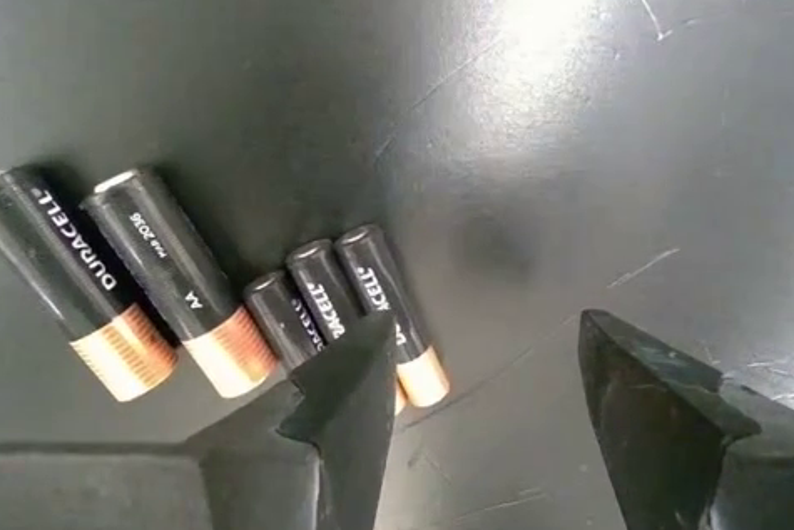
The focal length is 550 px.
If I poke the Duracell battery at pixel (15, 213) on its right side, will it slide toward the centre of the photo? Return JSON.
Answer:
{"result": "no"}
If the Duracell battery at pixel (15, 213) were slid straight toward the dark battery at pixel (365, 253), would it move right or left across the image? Return JSON.
Answer:
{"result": "right"}
